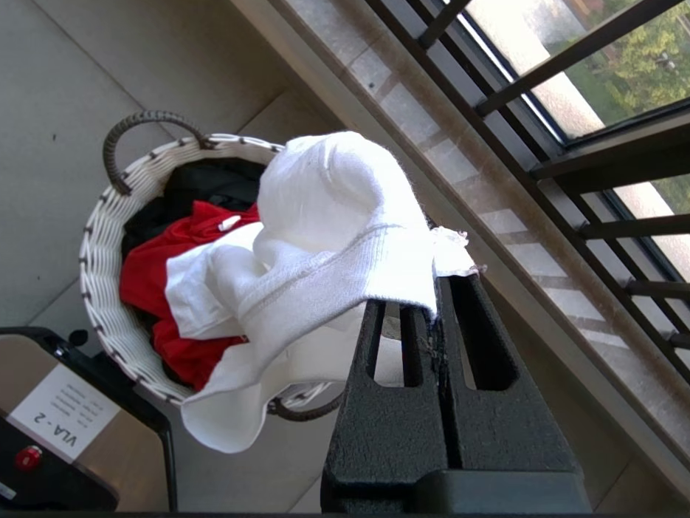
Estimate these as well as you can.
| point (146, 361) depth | 653 millimetres |
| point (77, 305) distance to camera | 951 millimetres |
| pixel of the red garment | (157, 266) |
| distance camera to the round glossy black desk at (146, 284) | not in the image |
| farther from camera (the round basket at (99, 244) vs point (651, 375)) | point (651, 375) |
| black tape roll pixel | not found |
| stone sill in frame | YES |
